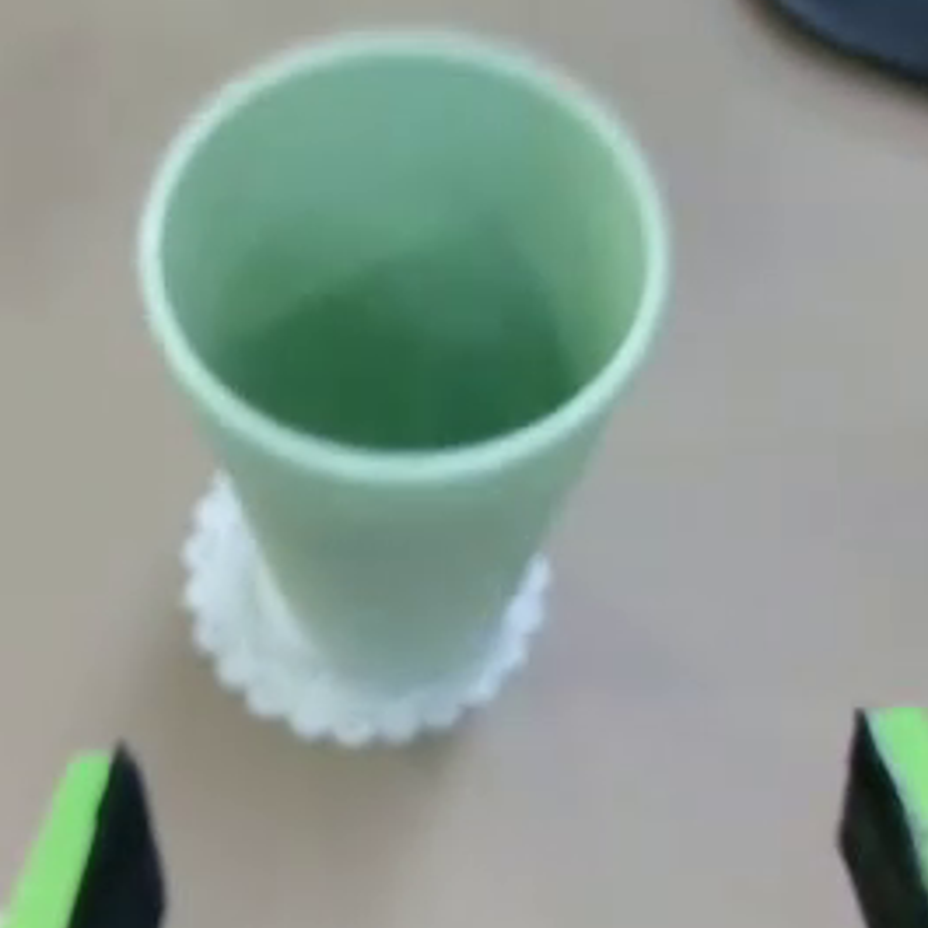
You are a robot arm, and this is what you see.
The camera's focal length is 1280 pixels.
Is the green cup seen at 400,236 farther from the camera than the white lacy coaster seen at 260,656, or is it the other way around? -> It would be the white lacy coaster.
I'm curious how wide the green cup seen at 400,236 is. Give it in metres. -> Best guess: 0.08 m.
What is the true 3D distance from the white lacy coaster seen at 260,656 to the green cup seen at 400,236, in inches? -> It's about 5 in.
